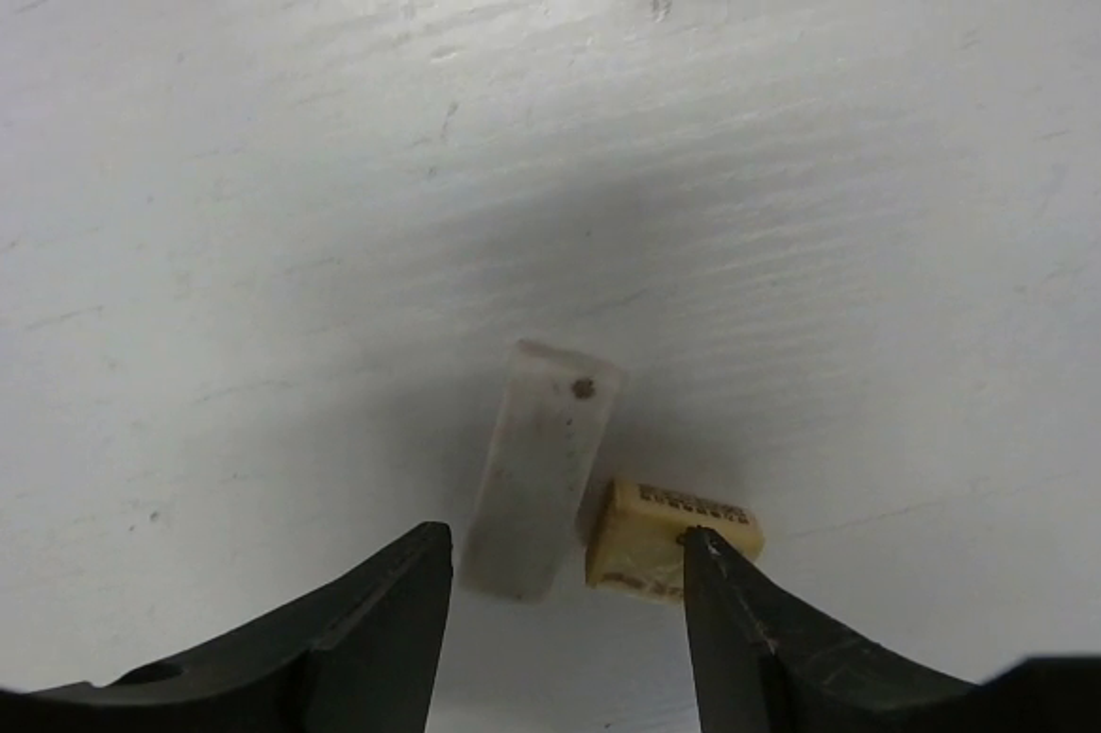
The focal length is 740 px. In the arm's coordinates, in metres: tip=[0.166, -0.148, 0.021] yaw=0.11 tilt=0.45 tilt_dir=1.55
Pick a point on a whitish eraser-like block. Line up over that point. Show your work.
Whitish eraser-like block: pixel (559, 395)
Going straight down, the gripper lands at: (562, 523)
Offset right in the picture: about 0.000 m
Offset up in the picture: about 0.028 m
Picture right, in the arm's axes = (cos(yaw), sin(yaw)) = (cos(0.11), sin(0.11)) = (0.994, 0.110)
Picture up, in the arm's axes = (-sin(yaw), cos(yaw)) = (-0.110, 0.994)
Move = offset right * picture right + offset up * picture up = 0.000 * (0.994, 0.110) + 0.028 * (-0.110, 0.994) = (-0.003, 0.028) m
New position = tip + move = (0.166, -0.148) + (-0.003, 0.028) = (0.163, -0.120) m
Distance to move = sqrt((-0.003)^2 + 0.028^2) = 0.028 m
Lined up to begin with (within 0.02 m)? 0.028 >= 0.02, so no
